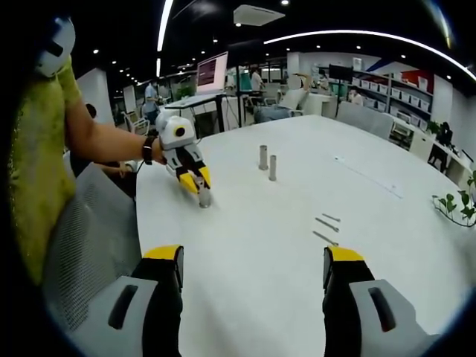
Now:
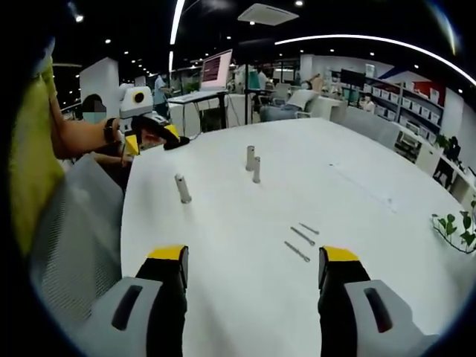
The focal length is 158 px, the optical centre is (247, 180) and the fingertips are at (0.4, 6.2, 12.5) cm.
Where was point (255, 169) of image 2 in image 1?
[270, 168]
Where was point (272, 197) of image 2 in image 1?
[291, 193]
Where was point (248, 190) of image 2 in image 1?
[265, 188]
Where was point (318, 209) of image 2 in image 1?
[334, 199]
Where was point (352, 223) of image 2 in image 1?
[365, 209]
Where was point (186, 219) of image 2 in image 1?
[209, 222]
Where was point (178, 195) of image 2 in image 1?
[196, 200]
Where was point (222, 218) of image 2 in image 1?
[247, 217]
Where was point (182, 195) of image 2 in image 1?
[200, 200]
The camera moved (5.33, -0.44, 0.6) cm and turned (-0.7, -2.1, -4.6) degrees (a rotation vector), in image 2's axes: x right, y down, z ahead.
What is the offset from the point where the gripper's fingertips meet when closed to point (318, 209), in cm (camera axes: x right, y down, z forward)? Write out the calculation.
Same point in image 1: (334, 199)
Lens distortion: too large to triangulate
Estimated depth ≈ 29.5 cm
Right of the camera ≈ 14.6 cm
Down from the camera ≈ 6.0 cm
Offset = (right, down, depth) − fingertips = (14.6, 6.0, 29.5) − (0.4, 6.2, 12.5) = (14.2, -0.2, 17.0) cm
Between the fingers? no
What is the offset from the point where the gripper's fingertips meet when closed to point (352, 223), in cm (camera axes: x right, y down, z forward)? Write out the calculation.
Same point in image 1: (365, 209)
Lens distortion: too large to triangulate
Estimated depth ≈ 25.6 cm
Right of the camera ≈ 21.0 cm
Down from the camera ≈ 8.7 cm
Offset = (right, down, depth) − fingertips = (21.0, 8.7, 25.6) − (0.4, 6.2, 12.5) = (20.6, 2.5, 13.1) cm
Between the fingers? no
